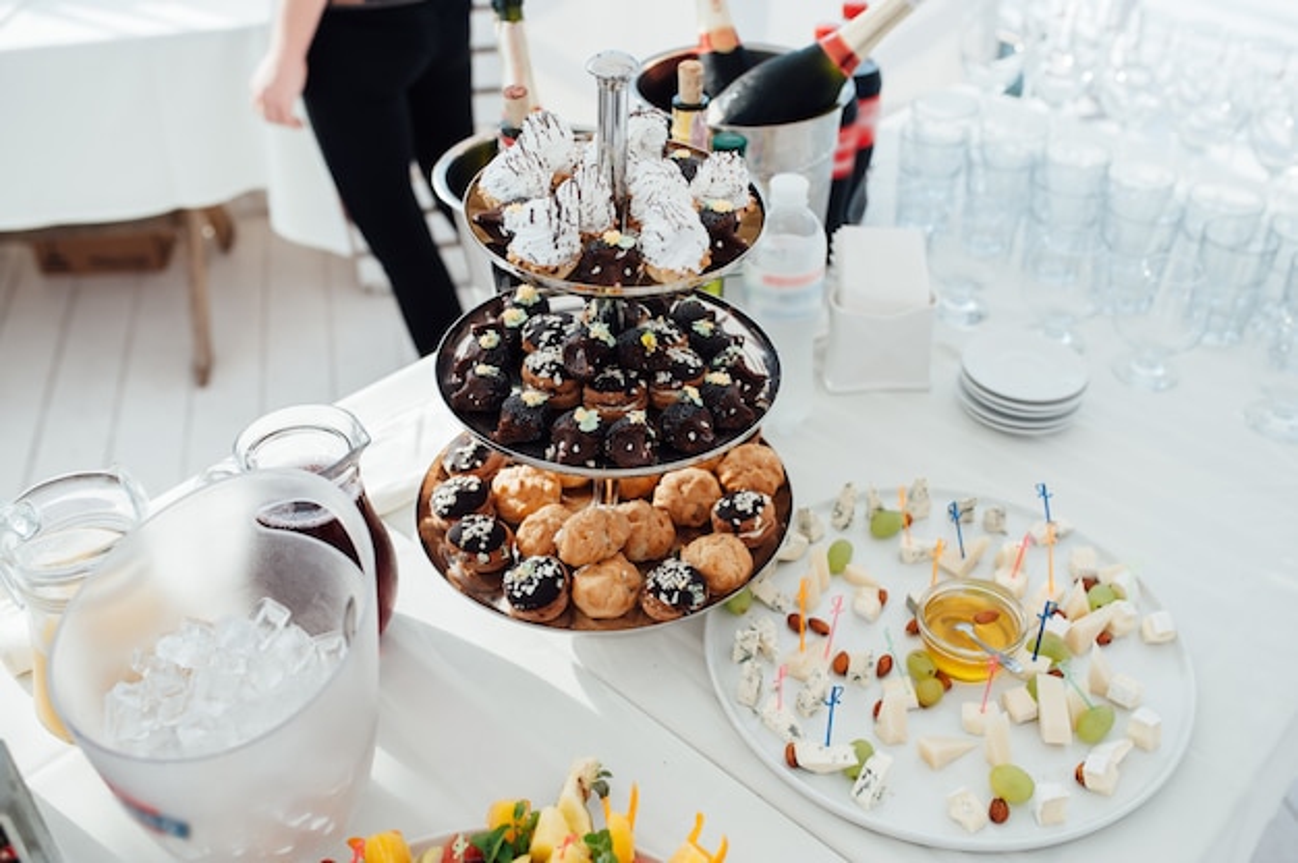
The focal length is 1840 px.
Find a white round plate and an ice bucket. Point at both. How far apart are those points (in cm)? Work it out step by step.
White round plate: pixel (971, 768), depth ≈ 132.4 cm
Ice bucket: pixel (764, 140), depth ≈ 161.4 cm
Offset in the image plane ≈ 51.5 cm
Depth offset = 161.4 - 132.4 = 29.0 cm
Straight-line distance = sqrt(offset in the image plane^2 + depth offset^2) = sqrt(51.5^2 + 29.0^2) = 59.1 cm
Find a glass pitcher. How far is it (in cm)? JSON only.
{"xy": [330, 461], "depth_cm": 134.0}
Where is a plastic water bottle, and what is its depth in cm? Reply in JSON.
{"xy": [788, 291], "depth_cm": 155.5}
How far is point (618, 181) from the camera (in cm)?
133.9
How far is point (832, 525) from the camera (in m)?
1.516
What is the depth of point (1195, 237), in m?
1.676
